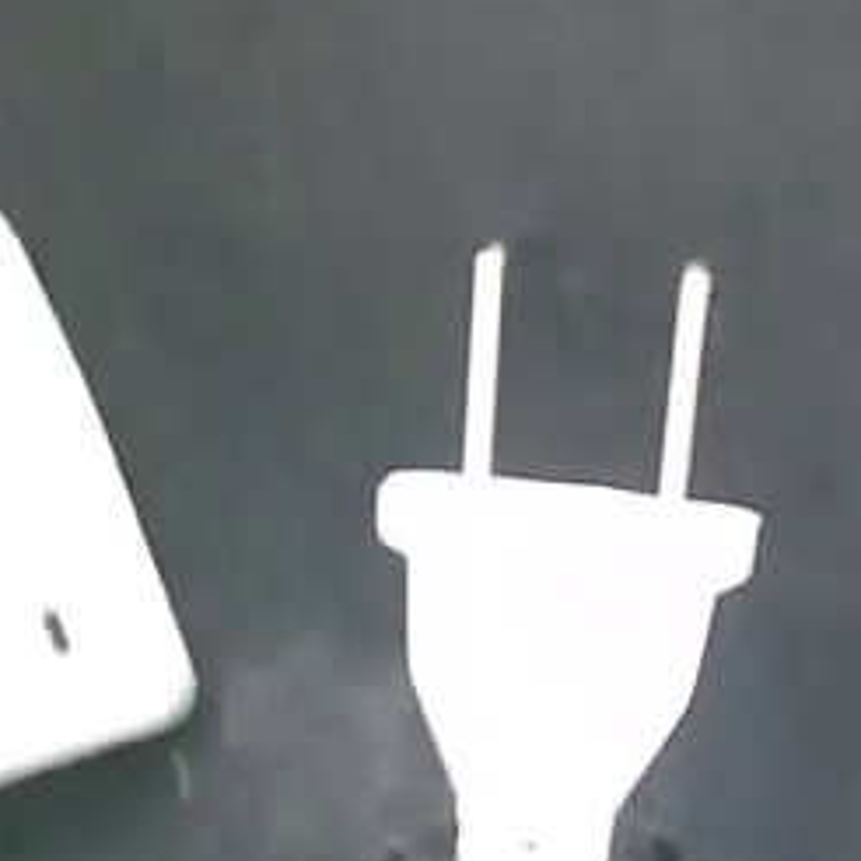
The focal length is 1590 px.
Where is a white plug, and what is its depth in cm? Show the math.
Pixel: (565, 596)
Endpoints: (412, 576), (696, 677)
Size in the image = √((696 − 412)² + (677 − 576)²) = 301 px
Physical size ≈ 2.2 cm
Distance from the camera = focal length × physical size ÷ size in the image = 1590 × 2.2 ÷ 301 = 11.6 cm
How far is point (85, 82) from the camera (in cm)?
15.9
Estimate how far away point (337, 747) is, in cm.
16.7
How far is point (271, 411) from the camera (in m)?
0.164
